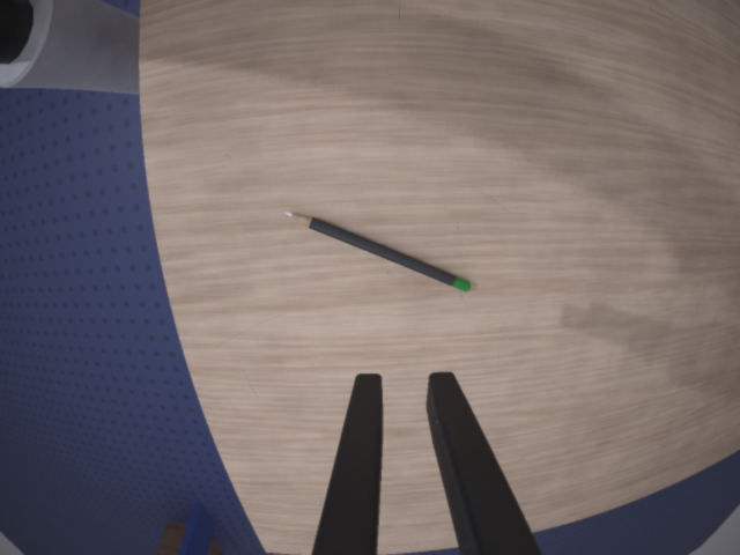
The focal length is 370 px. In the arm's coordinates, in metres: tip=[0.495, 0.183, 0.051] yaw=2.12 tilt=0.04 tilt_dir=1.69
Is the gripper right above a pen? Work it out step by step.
Pen: at (382, 251)
Spot straight below the gripper: (379, 256)
Error right in the picture ≈ 0.001 m
Error up in the picture ≈ 0.005 m
Picture right, in the arm's axes = (cos(yaw), sin(yaw)) = (cos(2.12), sin(2.12)) = (-0.522, 0.853)
Picture up, in the arm's axes = (-sin(yaw), cos(yaw)) = (-0.853, -0.522)
Move = error right × picture right + error up × picture up = 0.001 × (-0.522, 0.853) + 0.005 × (-0.853, -0.522) = (-0.005, -0.002) m
Goal = tip + move = (0.495, 0.183) + (-0.005, -0.002) = (0.490, 0.181) m
Length of the move = √((-0.005)² + (-0.002)²) = 0.005 m
Lined up (within 0.02 m)? 0.005 < 0.02, so yes
